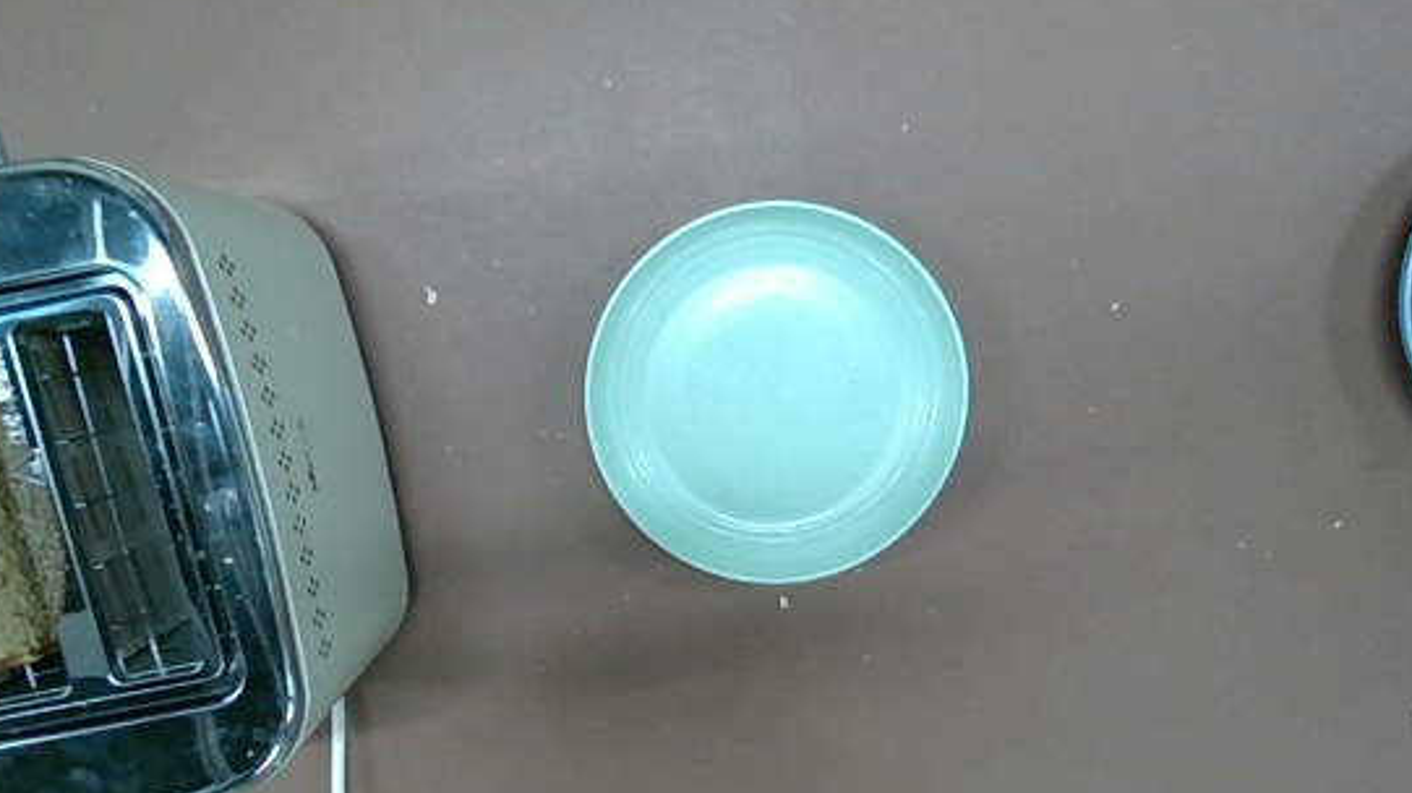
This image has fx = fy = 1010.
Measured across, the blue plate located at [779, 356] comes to 19.8 cm.
